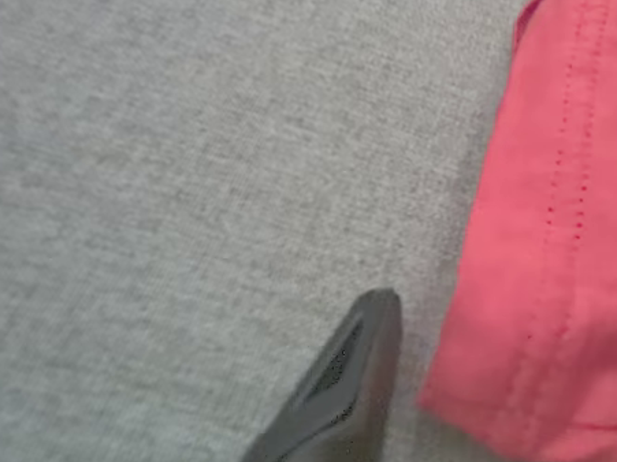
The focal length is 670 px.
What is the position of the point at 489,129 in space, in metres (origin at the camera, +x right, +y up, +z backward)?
(0.037, 0.022, -0.138)

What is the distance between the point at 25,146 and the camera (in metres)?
0.121

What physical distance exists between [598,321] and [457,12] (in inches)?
3.89

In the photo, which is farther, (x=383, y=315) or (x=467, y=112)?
(x=467, y=112)

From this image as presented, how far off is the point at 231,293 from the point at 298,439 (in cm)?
3.4

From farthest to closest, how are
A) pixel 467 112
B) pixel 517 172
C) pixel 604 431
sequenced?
pixel 467 112
pixel 517 172
pixel 604 431

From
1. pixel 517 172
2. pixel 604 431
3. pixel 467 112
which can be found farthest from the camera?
pixel 467 112

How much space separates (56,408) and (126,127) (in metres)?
0.049

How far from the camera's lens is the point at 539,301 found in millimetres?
94

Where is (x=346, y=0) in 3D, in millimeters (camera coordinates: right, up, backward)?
(9, 53, -159)

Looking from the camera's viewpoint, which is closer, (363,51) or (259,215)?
(259,215)

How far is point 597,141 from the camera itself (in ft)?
0.378

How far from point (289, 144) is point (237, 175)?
0.012m

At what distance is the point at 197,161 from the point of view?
123 mm

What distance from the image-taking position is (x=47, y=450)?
9.3 centimetres

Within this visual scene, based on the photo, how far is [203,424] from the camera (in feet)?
0.315

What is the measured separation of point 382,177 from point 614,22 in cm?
6.0

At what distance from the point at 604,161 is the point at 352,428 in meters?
0.068

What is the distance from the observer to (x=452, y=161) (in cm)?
13.1

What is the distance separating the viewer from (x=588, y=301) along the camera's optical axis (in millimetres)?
94

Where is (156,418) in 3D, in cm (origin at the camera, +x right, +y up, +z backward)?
(-1.9, -2.5, -9.6)

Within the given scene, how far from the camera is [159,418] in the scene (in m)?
0.096

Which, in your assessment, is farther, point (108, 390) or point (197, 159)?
point (197, 159)
